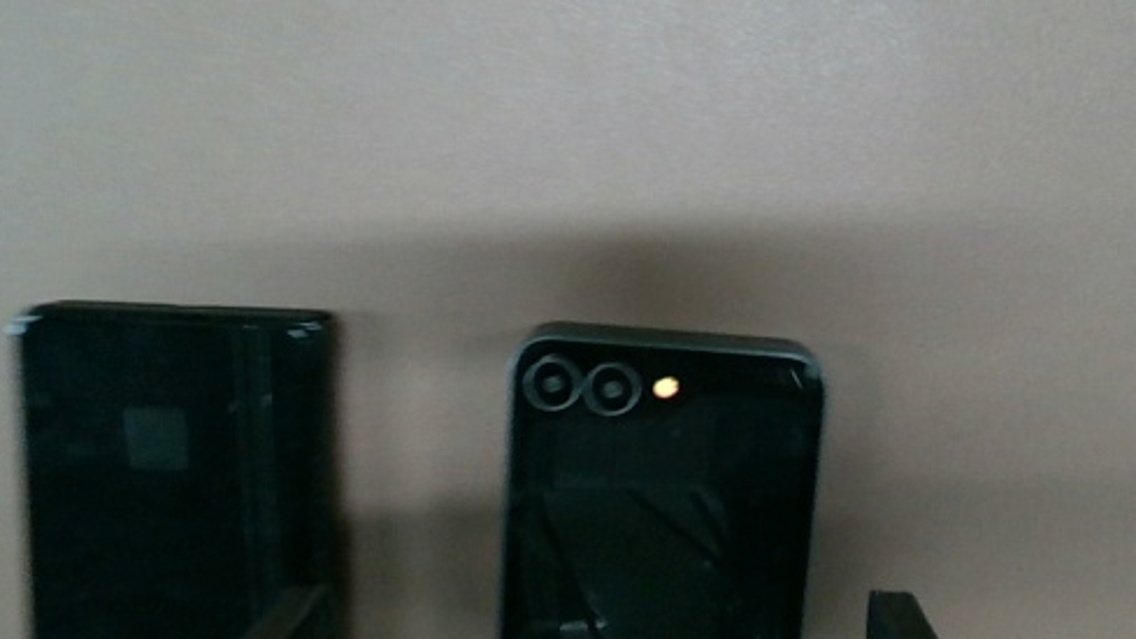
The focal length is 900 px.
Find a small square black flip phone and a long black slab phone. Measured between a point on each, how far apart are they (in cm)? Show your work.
Small square black flip phone: pixel (658, 505), depth ≈ 20.2 cm
Long black slab phone: pixel (180, 514), depth ≈ 21.0 cm
Gap in the image plane ≈ 11.2 cm
Depth gap = 21.0 - 20.2 = 0.8 cm
Straight-line distance = √(gap in the image plane² + depth gap²) = √(11.2² + 0.8²) = 11.2 cm
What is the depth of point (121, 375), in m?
0.203
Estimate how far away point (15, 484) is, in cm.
22.1
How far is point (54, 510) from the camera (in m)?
0.209
